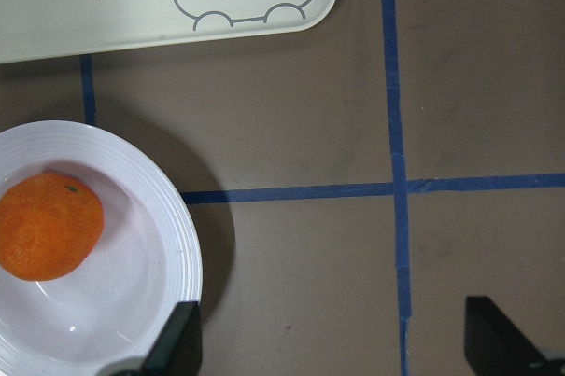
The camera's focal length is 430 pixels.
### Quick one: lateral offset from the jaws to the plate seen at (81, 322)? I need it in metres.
left by 0.193 m

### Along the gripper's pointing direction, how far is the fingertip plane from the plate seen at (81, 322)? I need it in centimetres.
19.0 cm

